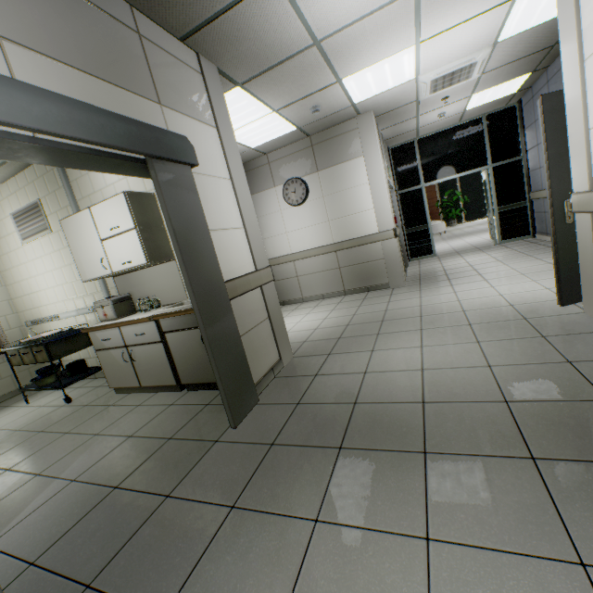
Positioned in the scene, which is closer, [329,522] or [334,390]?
[329,522]

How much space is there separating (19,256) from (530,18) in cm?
804

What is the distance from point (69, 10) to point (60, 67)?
16.7 inches

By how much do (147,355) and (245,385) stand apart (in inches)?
60.3

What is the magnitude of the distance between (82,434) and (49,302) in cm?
296

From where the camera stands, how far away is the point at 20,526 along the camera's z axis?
1912 millimetres

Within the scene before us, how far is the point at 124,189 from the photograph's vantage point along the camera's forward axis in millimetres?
3689

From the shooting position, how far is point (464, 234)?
12.3m

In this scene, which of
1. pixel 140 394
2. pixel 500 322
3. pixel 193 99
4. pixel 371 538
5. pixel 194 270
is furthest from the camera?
pixel 140 394

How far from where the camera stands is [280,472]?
181 centimetres

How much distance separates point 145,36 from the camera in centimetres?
229

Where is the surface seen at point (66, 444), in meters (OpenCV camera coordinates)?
(-2.23, 1.43, 2.87)

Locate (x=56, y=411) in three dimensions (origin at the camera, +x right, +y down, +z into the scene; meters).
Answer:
(-3.10, 1.49, 3.82)

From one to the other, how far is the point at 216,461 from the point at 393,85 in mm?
5477

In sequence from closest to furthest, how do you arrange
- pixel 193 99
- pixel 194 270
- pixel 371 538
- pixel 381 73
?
pixel 371 538, pixel 194 270, pixel 193 99, pixel 381 73

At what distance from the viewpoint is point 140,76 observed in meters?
2.18

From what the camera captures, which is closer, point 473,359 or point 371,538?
point 371,538

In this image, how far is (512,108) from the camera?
23.5 ft

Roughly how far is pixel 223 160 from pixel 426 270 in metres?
5.51

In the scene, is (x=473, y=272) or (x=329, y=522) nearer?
(x=329, y=522)

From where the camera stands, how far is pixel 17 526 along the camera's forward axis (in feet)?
6.30

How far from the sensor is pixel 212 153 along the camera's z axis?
2.84 metres

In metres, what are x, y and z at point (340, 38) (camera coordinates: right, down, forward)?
(0.47, -2.75, 3.16)
